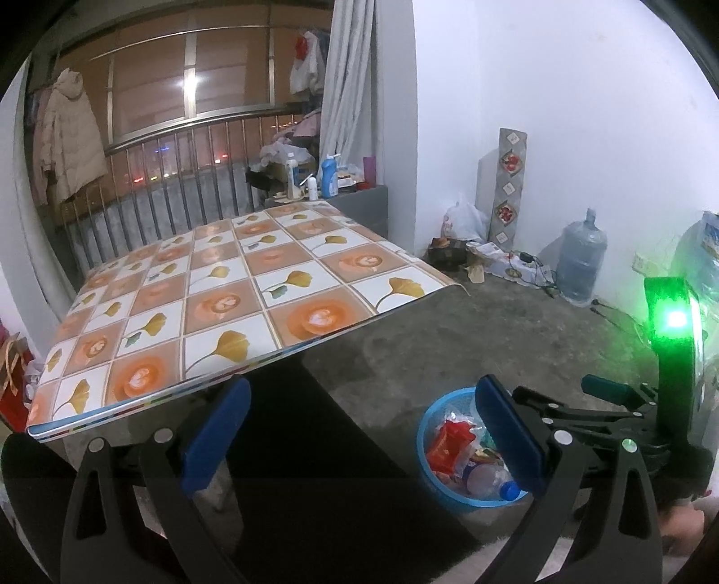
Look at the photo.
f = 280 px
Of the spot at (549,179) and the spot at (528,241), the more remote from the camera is the spot at (528,241).
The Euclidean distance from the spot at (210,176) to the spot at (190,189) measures 21 centimeters.
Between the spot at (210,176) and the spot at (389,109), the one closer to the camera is the spot at (389,109).
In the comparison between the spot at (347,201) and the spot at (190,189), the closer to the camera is the spot at (347,201).
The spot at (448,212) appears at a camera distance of 151 centimeters.
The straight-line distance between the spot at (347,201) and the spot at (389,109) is 65 centimeters.
